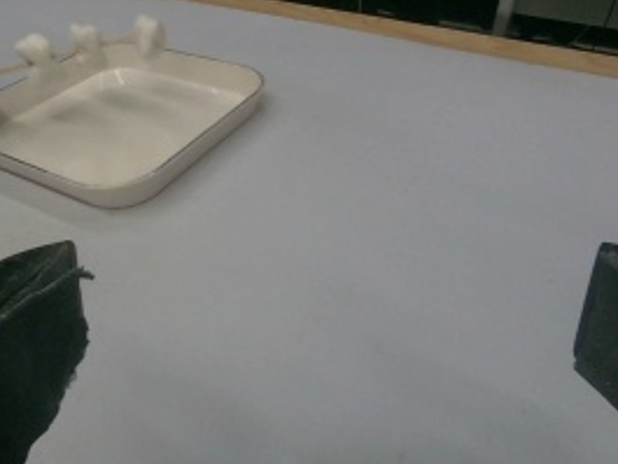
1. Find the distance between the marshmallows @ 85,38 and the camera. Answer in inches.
~13.9 inches.
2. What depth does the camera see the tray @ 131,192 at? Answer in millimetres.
~244 millimetres.
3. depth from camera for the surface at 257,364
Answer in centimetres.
~18.8 centimetres.
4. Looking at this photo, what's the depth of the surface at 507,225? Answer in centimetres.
~25.0 centimetres.
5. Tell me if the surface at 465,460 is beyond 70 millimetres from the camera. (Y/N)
Y.
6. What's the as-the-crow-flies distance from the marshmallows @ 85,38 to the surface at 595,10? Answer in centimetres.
~156.3 centimetres.
